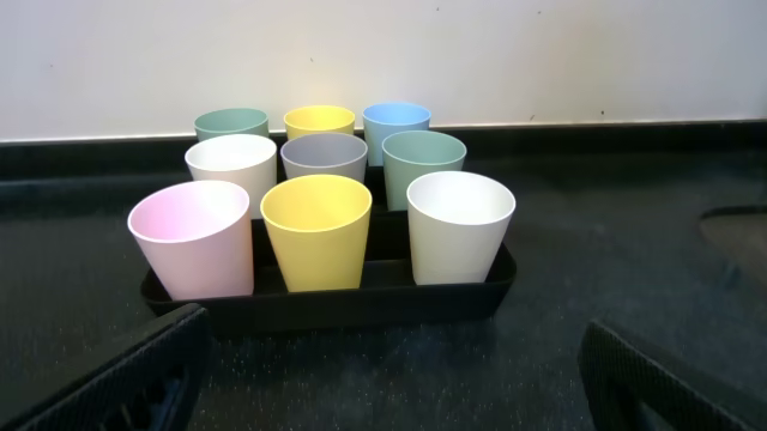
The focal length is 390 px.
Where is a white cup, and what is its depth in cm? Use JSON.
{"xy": [461, 228], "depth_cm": 24.3}
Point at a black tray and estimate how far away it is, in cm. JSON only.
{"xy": [358, 303], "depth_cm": 27.4}
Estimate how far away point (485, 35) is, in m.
0.43
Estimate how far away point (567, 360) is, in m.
0.26
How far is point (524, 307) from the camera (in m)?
0.30
